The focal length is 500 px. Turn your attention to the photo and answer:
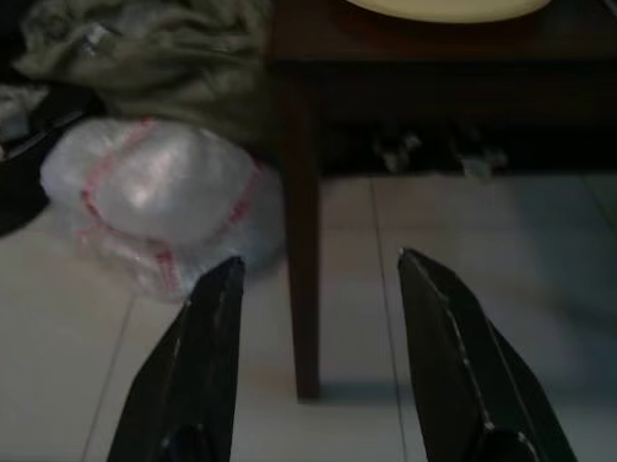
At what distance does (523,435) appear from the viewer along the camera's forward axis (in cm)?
6.9

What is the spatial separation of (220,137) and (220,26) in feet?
0.830

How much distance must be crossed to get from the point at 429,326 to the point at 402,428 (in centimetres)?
86.5

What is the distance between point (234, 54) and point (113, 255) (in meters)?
0.501

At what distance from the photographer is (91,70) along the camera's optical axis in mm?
999

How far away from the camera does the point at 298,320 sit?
750 mm

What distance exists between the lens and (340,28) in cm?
46.7

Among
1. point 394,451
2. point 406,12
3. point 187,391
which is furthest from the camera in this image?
point 394,451

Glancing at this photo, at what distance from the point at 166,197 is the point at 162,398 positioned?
0.904 m

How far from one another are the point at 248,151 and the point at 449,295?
104.4 centimetres

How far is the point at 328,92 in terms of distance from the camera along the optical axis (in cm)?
46.0

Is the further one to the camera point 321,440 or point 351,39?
point 321,440

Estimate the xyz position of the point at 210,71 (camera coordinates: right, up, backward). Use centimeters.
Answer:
(-20.2, 33.0, -101.6)

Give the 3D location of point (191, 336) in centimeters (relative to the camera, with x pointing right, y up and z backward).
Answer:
(-1.9, -1.7, -8.3)

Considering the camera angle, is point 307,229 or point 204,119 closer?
point 307,229

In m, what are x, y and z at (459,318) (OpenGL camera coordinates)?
(0.025, -0.014, -0.085)

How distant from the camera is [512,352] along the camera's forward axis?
3.10 inches

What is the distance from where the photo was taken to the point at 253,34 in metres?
1.036

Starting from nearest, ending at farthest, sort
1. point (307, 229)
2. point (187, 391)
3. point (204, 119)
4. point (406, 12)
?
point (187, 391), point (406, 12), point (307, 229), point (204, 119)

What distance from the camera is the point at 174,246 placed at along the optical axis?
1015 mm

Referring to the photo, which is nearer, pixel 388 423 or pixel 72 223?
pixel 388 423

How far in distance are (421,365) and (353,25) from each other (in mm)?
435

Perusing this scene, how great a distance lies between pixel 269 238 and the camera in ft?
3.733
